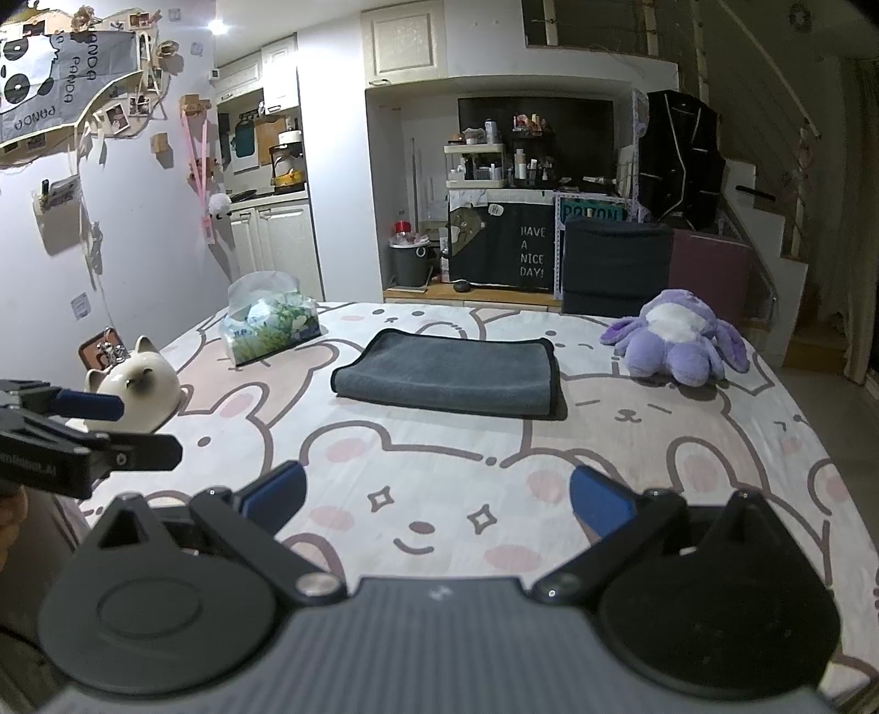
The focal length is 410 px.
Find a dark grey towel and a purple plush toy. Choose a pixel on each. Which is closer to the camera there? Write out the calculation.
Dark grey towel: pixel (401, 368), depth ≈ 59.9 cm
Purple plush toy: pixel (673, 330), depth ≈ 53.9 cm
Compare the depths: 53.9 < 59.9
Closer to the camera: purple plush toy
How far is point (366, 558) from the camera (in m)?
0.331
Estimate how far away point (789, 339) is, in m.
1.844
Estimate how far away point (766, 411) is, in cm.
45.4
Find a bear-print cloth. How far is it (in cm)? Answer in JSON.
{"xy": [410, 492], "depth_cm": 40.3}
